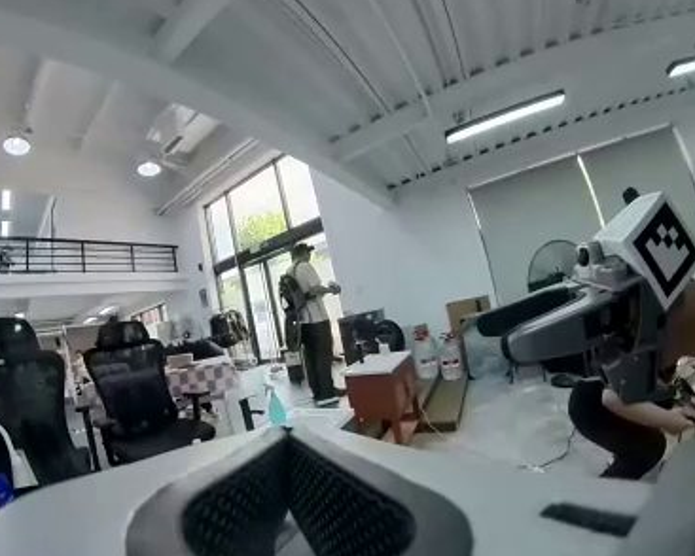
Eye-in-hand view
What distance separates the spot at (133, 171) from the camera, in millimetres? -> 6253 millimetres.
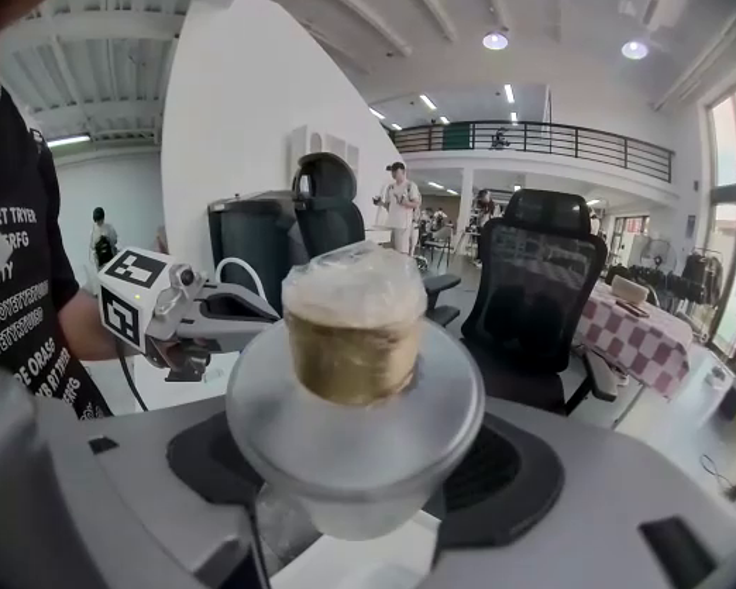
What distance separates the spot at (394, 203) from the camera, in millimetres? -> 2687 millimetres.
